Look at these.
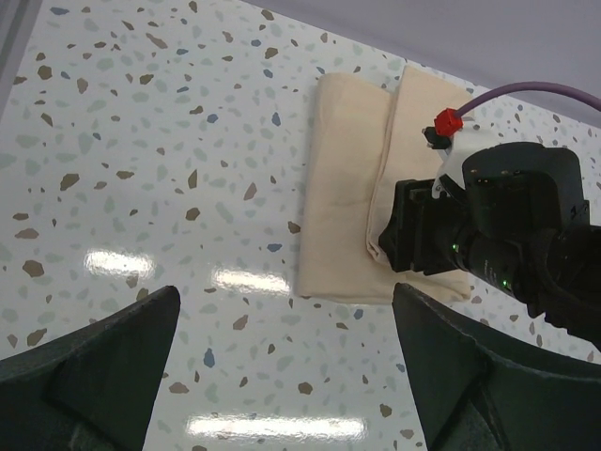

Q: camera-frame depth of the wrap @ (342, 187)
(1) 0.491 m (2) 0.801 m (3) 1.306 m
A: (1) 0.491 m
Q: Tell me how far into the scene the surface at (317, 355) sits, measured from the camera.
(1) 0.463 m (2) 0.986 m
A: (1) 0.463 m
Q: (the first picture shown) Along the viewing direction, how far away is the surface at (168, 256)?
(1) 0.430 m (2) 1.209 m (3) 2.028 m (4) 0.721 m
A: (1) 0.430 m
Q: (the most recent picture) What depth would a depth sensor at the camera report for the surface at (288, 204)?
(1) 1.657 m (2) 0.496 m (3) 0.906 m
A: (2) 0.496 m
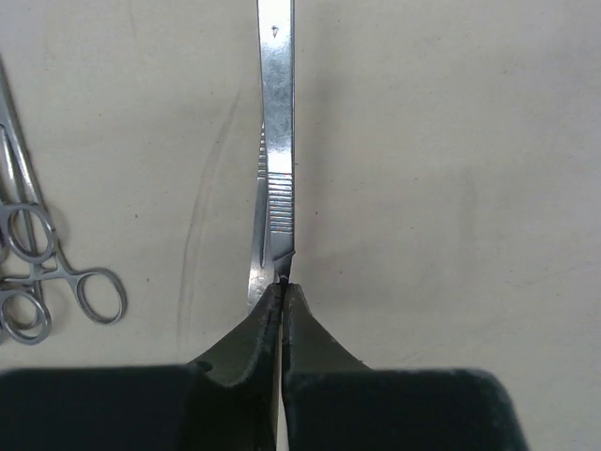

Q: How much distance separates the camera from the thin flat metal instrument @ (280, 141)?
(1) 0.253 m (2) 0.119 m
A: (2) 0.119 m
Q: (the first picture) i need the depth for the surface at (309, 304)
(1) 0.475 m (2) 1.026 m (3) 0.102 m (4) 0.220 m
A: (1) 0.475 m
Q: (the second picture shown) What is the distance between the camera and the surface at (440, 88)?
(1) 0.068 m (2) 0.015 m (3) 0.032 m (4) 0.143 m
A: (4) 0.143 m
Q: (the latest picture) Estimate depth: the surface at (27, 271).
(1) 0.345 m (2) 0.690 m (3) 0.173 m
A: (3) 0.173 m
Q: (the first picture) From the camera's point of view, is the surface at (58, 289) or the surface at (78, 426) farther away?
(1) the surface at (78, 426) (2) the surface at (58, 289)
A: (2) the surface at (58, 289)
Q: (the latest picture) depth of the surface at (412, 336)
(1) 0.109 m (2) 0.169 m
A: (2) 0.169 m
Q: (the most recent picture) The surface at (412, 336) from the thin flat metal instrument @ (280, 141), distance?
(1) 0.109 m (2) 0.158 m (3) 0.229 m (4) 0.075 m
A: (1) 0.109 m
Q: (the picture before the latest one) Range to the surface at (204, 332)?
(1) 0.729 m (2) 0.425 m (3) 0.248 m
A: (2) 0.425 m
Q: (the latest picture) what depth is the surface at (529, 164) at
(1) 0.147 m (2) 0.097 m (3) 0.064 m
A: (1) 0.147 m
